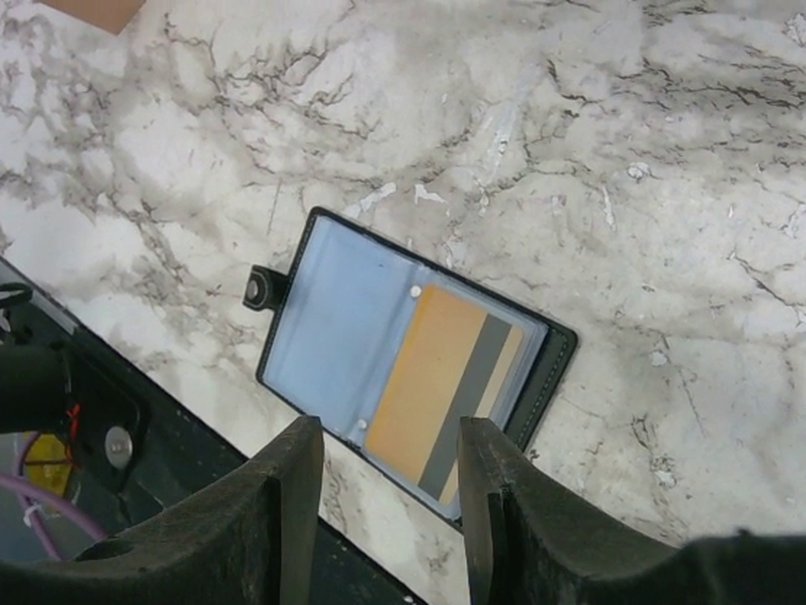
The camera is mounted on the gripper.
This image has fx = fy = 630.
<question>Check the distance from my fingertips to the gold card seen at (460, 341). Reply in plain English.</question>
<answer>The gap between the jaw tips and the gold card seen at (460, 341) is about 13.0 cm.</answer>
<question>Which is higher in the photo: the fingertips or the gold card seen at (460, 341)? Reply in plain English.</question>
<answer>The gold card seen at (460, 341) is higher in the photo.</answer>
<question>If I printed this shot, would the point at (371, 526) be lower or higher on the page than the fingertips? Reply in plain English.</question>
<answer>The point at (371, 526) is lower in the shot.</answer>
